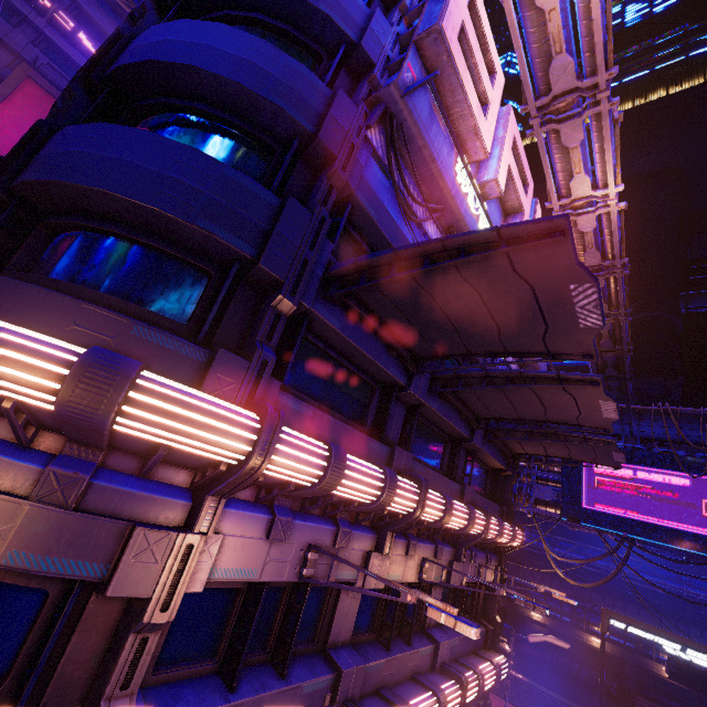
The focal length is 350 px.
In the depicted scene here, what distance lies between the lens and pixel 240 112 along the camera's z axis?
6.68m

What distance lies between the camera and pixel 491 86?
32.2 ft

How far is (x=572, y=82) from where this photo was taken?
12.3m

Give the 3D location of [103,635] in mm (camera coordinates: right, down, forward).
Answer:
(-3130, 3531, 4422)

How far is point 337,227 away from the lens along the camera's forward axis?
823 centimetres

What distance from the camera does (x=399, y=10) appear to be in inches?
359

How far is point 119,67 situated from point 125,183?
3.34m

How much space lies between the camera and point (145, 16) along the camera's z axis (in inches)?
316

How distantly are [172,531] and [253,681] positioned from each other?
371 cm

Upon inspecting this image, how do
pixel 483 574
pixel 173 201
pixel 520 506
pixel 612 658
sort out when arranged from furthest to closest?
pixel 612 658 > pixel 520 506 > pixel 483 574 > pixel 173 201

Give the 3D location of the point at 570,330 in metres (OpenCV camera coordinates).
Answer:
(4.03, -0.42, 6.56)

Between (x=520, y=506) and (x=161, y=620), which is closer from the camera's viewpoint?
(x=161, y=620)

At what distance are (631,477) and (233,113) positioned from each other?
2286 cm

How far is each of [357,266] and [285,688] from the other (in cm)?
770

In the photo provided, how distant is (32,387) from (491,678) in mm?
15840

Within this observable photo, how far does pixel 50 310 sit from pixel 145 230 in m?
1.88

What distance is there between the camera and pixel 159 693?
16.5ft

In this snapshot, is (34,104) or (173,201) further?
(34,104)

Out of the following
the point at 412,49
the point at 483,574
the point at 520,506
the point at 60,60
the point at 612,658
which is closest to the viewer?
the point at 412,49

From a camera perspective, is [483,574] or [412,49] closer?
[412,49]

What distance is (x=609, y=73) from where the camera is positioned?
38.8ft

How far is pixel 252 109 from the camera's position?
6.61 meters

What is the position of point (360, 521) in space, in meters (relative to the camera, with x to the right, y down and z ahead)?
(0.16, 3.78, 7.94)
